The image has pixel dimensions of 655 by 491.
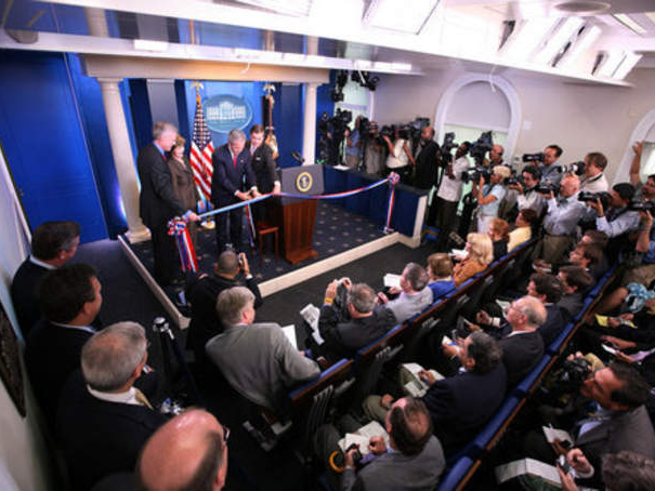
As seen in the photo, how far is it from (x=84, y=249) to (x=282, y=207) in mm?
3231

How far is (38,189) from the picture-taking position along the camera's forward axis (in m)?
4.52

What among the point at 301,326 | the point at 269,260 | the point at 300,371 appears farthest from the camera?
the point at 269,260

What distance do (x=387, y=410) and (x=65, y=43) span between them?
408 cm

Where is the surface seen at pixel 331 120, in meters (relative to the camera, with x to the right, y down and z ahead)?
(0.09, -2.91, 7.75)

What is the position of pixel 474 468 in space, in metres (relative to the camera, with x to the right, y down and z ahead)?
(0.74, 1.12, 1.68)

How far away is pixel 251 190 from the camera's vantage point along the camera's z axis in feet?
14.4

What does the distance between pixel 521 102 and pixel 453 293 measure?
5.64m

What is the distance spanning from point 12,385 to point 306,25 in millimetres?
2009

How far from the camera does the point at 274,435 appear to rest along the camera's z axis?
2.33m

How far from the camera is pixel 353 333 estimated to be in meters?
2.30

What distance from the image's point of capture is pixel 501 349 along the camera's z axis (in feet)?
7.10

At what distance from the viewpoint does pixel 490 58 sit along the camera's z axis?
271cm

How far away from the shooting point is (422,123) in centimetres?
743

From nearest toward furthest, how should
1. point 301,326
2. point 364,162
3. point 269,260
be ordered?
point 301,326 → point 269,260 → point 364,162

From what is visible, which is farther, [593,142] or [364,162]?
[364,162]

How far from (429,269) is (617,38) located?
3.70m

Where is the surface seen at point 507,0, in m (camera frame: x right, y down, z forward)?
(0.95, -1.30, 1.78)

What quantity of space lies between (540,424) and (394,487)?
5.57 ft

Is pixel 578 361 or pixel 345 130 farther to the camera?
pixel 345 130

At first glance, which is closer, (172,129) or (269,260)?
(172,129)

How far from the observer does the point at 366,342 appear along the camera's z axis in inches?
91.9

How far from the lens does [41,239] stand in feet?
6.70
